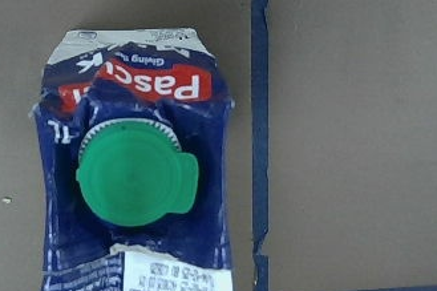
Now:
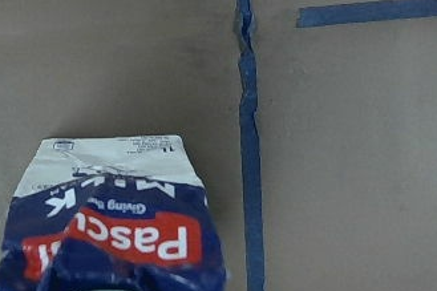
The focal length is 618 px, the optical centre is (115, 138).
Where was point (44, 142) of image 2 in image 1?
[69, 33]
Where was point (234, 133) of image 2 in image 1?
[245, 27]
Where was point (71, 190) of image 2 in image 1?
[98, 54]
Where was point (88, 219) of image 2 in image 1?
[115, 67]
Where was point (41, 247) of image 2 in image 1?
[75, 91]
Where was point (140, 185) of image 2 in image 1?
[159, 47]
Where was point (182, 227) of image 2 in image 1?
[195, 76]
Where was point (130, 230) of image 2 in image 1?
[151, 78]
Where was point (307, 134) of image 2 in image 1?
[313, 30]
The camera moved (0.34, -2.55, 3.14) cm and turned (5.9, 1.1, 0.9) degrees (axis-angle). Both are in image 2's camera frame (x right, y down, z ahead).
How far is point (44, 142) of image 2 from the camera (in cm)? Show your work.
Match in image 1: (69, 33)
Lens distortion: small
Corrected for the turn = (69, 33) rotated by (-5.9, -1.1, -0.9) degrees = (57, 98)
Shift in y = 98 − 142 = -44 px
Pixels from centre = 98 − 138 = -40 px
Depth = (focal length × move down − pixels from centre × move ahead) ÷ shift = (618 × (-2.55) − (-40) × 3.14) ÷ (-44) = (-1575.9 − (-125.6)) ÷ (-44) = -1450.3 ÷ (-44) = 33.0 cm
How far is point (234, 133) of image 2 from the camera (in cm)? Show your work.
Match in image 1: (245, 27)
Lens distortion: small
Corrected for the turn = (245, 27) rotated by (-5.9, -1.1, -0.9) degrees = (230, 90)
Shift in y = 90 − 133 = -43 px
Pixels from centre = 90 − 138 = -48 px
Depth = (focal length × move down − pixels from centre × move ahead) ÷ shift = (618 × (-2.55) − (-48) × 3.14) ÷ (-43) = (-1575.9 − (-150.72)) ÷ (-43) = -1425.18 ÷ (-43) = 33.1 cm
